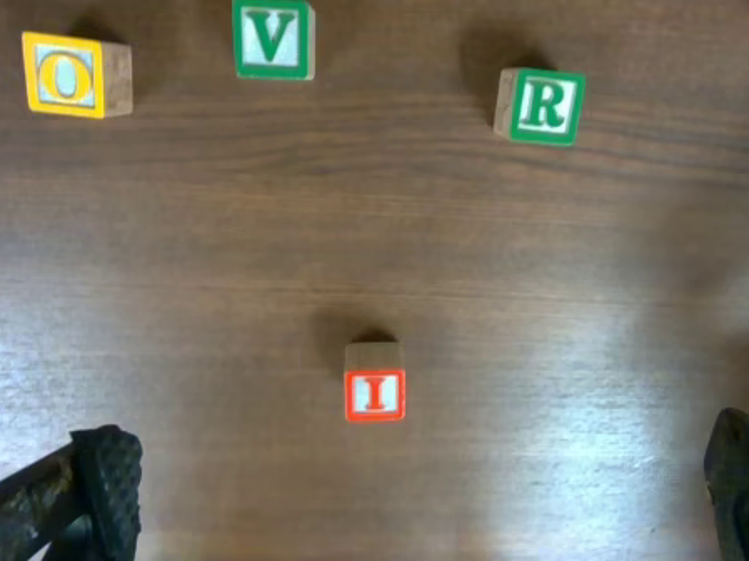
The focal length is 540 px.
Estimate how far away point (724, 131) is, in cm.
27.6
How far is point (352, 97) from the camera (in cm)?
25.8
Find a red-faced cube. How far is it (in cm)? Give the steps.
Position in the image: (374, 379)
Opposite edges: (375, 343), (375, 421)
Span in pixels = 421 - 343 = 78 px
Actual span ≈ 4.1 cm
Distance from the camera = focal length * actual span / span in pixels = 540 * 4.1 / 78 = 28.4 cm
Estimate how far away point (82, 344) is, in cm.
28.9
